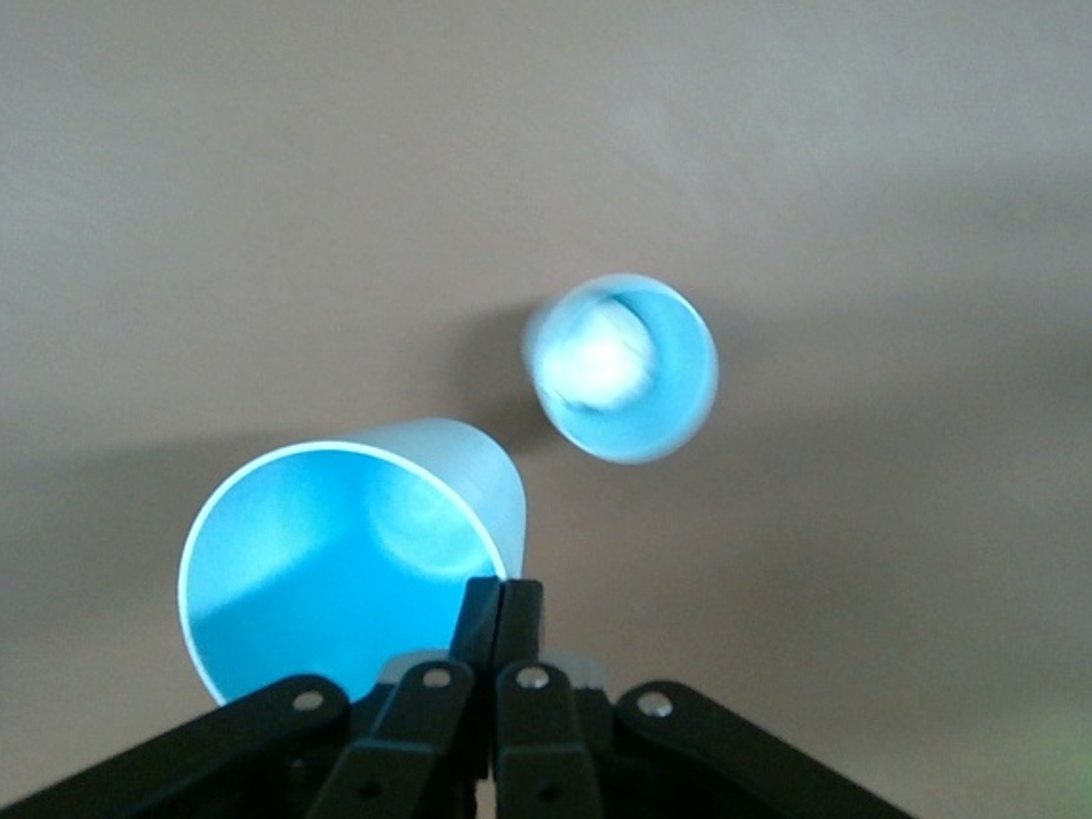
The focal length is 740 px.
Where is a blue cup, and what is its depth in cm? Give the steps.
Location: (622, 353)
Opposite edges: (543, 410), (707, 328)
Size in the image = sqrt((707 - 543)^2 + (410 - 328)^2) = 183 px
Physical size: about 9.2 cm
Depth = focal length * physical size / size in the image = 740 * 9.2 / 183 = 37.2 cm
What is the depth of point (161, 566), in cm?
35.9
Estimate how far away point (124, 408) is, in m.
0.344
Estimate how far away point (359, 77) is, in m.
0.345
